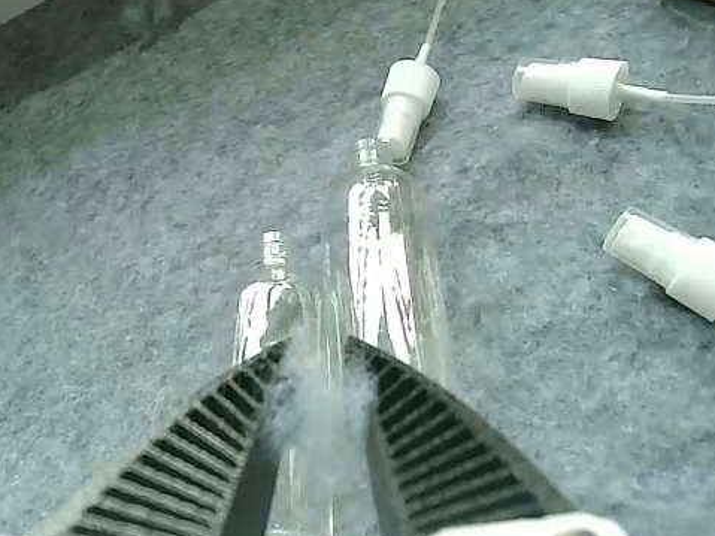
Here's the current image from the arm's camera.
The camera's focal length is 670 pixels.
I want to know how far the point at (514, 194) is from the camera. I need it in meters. 0.27
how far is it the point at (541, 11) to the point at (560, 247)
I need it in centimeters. 13
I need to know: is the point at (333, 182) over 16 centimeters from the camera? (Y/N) Y
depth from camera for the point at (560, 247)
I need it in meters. 0.25
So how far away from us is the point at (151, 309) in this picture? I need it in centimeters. 29
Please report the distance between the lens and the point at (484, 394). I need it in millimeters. 236
